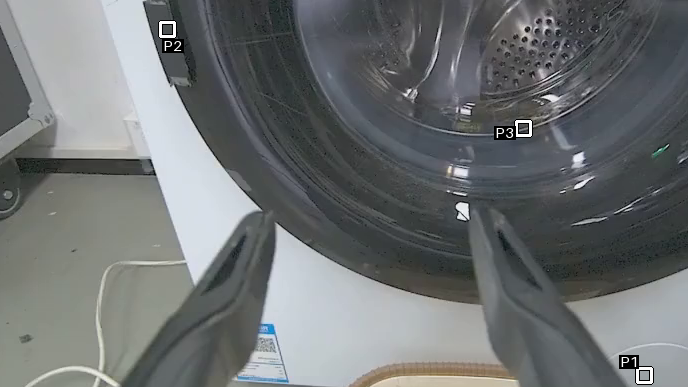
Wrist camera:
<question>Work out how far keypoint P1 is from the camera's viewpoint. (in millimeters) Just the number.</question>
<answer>502</answer>
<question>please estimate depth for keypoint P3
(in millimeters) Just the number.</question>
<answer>418</answer>
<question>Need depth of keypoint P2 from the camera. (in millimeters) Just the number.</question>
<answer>348</answer>
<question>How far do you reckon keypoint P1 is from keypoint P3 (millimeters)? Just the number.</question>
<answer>318</answer>
